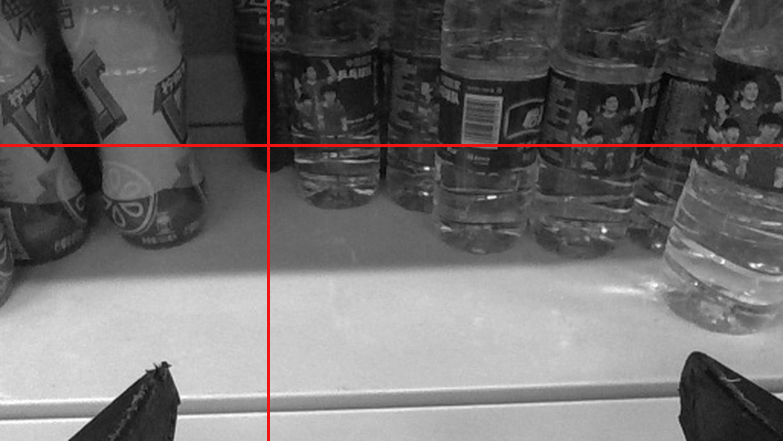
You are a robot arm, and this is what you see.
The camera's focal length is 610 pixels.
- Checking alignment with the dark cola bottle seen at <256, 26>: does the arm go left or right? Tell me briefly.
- I'm going with left.
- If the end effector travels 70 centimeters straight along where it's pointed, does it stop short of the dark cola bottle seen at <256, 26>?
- no
